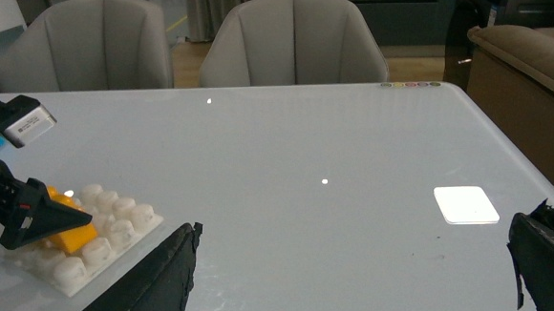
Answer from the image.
Calculate the tool-frame translation, excluding approach, that aligns the gripper with the block near x=70, y=237. 25.3 cm to the left; 21.2 cm down.
What forward advance puts the fingertips level with the block near x=70, y=237? 21.1 cm.
